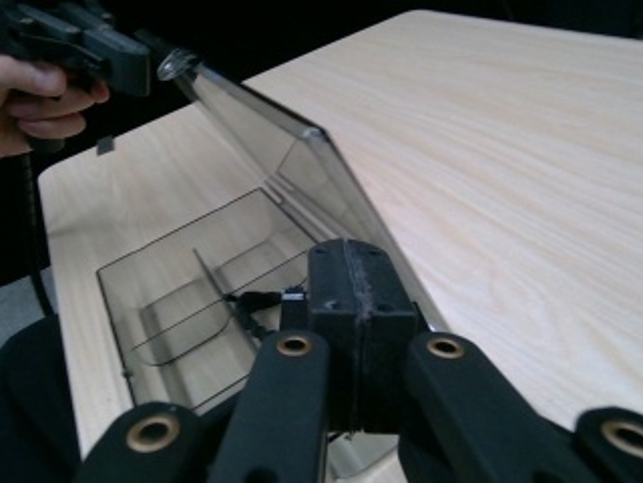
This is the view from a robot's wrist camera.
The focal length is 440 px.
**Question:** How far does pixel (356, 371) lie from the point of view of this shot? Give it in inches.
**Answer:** 3.0 inches

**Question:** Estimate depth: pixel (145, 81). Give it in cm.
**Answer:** 23.7 centimeters

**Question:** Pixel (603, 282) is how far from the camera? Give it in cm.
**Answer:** 25.0 centimeters

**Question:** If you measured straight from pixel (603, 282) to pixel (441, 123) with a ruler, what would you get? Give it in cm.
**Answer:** 21.6 centimeters

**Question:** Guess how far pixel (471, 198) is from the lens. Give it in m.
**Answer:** 0.326 meters

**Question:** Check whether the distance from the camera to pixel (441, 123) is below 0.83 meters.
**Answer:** yes

